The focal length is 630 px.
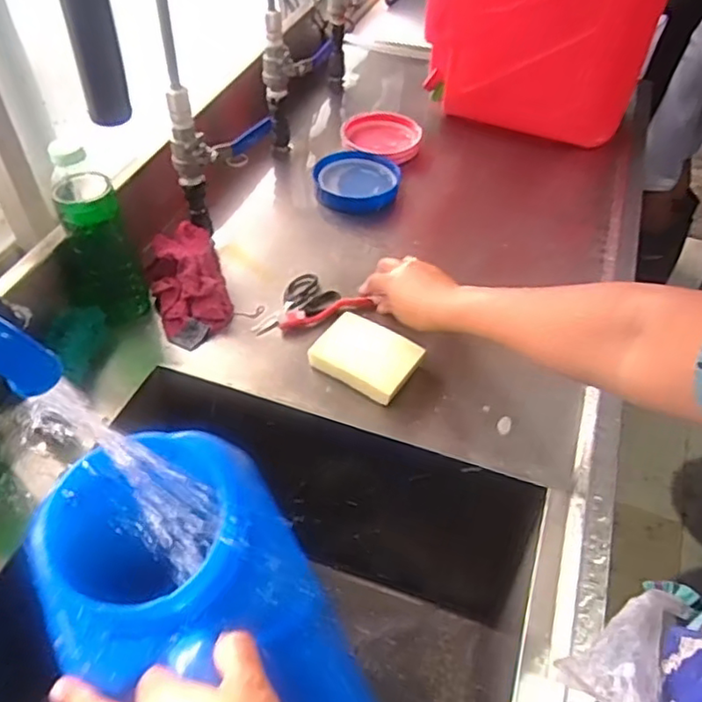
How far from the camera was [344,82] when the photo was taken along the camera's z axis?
1.11 m

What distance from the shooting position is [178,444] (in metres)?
0.42

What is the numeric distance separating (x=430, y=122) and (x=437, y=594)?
72.9 cm

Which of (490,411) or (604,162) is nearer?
(490,411)

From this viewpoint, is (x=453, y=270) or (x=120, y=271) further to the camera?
(x=453, y=270)

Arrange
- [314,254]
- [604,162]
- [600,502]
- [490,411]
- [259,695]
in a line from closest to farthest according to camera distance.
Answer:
[259,695], [600,502], [490,411], [314,254], [604,162]

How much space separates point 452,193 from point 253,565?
2.090ft

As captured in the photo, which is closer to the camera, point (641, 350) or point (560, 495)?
point (641, 350)

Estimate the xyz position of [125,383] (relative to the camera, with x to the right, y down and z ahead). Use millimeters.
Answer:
(-275, 40, 767)

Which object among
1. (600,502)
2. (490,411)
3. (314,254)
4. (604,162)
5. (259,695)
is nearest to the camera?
(259,695)

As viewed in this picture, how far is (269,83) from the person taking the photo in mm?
881

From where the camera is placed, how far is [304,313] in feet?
2.37

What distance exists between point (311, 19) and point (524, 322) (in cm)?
82.9

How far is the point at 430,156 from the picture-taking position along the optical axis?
99.2 centimetres

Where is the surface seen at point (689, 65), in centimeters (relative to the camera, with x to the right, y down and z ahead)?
(70.5, -59.6, 132.9)

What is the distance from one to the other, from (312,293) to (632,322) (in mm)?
399

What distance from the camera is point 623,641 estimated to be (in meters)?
0.32

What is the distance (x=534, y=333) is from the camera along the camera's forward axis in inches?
20.82

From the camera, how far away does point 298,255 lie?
0.81 meters

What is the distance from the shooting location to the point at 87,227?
25.09 inches

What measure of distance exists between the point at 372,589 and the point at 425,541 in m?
0.10

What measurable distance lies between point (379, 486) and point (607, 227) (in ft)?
1.51

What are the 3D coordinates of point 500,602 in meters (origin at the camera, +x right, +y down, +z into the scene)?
(0.196, 0.330, 0.831)
